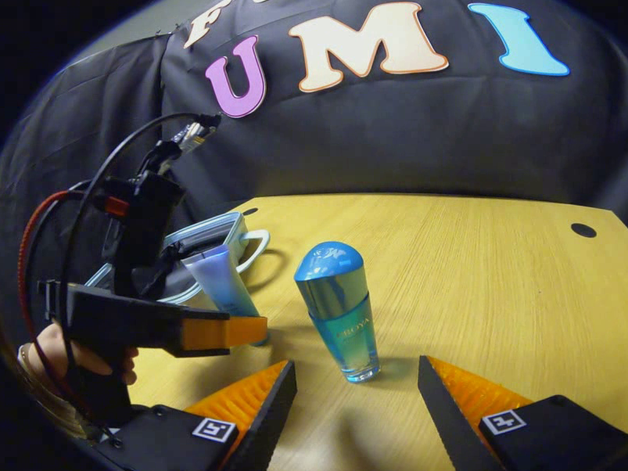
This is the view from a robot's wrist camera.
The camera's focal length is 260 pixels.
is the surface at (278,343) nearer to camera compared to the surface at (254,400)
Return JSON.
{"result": false}
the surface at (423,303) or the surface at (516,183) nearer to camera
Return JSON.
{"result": "surface at (423,303)"}
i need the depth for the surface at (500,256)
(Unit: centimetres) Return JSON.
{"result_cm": 27.8}
